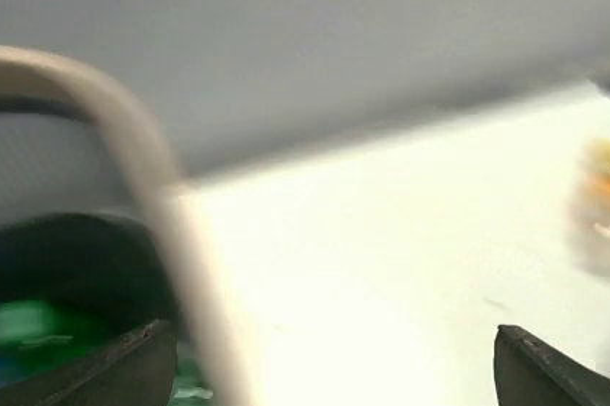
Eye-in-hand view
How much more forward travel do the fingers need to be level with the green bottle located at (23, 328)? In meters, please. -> 0.111 m.
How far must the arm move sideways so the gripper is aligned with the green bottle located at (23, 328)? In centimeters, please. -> Left: 20.0 cm.
